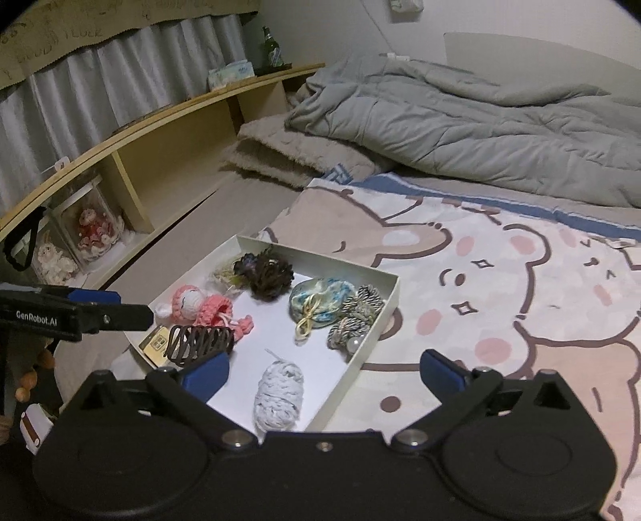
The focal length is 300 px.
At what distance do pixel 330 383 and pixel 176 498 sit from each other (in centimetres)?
30.9

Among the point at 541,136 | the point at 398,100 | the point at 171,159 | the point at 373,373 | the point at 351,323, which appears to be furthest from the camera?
the point at 171,159

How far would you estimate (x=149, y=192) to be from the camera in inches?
34.10

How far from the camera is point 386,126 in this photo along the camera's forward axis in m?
0.66

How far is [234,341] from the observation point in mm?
367

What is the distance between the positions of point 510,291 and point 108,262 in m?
0.89

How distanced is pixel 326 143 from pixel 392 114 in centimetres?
19.2

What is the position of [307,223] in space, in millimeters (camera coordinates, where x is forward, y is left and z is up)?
(594, 38, 113)

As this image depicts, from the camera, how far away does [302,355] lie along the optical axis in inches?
14.44

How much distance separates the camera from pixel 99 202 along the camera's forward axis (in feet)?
2.00

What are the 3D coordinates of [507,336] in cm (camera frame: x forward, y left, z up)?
(31.6, -22.4, -7.0)

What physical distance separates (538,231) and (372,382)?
0.40 metres

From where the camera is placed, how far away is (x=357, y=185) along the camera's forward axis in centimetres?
64.5

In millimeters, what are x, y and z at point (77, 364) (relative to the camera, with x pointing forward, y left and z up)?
(412, 480, -162)

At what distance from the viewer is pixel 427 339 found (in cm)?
34.7

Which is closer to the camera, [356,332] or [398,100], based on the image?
[356,332]

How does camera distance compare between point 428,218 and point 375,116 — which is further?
point 375,116

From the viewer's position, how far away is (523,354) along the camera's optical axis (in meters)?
0.29

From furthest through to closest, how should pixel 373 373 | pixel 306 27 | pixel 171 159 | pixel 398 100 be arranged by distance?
pixel 306 27 > pixel 171 159 > pixel 398 100 > pixel 373 373

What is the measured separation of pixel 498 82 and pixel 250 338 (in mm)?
1197

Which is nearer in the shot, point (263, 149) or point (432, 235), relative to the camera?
point (432, 235)

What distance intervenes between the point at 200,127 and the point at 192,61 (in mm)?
318

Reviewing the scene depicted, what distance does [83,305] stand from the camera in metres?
0.13
